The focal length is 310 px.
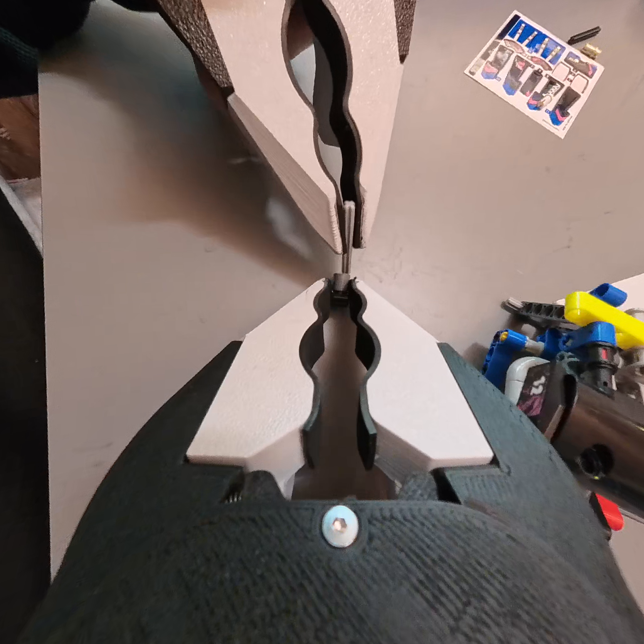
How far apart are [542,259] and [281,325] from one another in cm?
15.9

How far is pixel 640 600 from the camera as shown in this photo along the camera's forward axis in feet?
0.44

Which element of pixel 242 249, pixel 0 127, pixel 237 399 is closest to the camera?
pixel 237 399

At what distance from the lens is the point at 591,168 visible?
0.19 meters

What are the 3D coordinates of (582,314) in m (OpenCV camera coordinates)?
(0.086, -0.003, 0.097)

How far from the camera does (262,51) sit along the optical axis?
91 millimetres

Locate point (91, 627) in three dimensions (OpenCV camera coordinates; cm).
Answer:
(-2.9, 3.9, 4.3)

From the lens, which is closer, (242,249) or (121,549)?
(121,549)

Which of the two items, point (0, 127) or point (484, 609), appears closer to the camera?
point (484, 609)

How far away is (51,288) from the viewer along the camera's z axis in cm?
14.4

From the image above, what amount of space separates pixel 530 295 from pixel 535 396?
0.10m

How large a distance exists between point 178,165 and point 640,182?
0.28 metres

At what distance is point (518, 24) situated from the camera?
21.1cm

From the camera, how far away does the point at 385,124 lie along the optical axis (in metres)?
0.11

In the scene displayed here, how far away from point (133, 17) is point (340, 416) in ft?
0.83

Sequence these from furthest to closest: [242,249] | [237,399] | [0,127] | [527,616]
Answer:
[0,127]
[242,249]
[237,399]
[527,616]

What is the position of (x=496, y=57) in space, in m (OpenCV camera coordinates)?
(0.122, -0.184, 0.201)

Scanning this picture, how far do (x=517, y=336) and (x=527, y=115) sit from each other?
6.48 inches

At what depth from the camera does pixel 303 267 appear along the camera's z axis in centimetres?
15.7

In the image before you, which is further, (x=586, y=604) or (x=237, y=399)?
(x=237, y=399)

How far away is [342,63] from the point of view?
10.1cm

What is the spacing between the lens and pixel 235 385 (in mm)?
81

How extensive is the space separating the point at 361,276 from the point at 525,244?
0.326ft
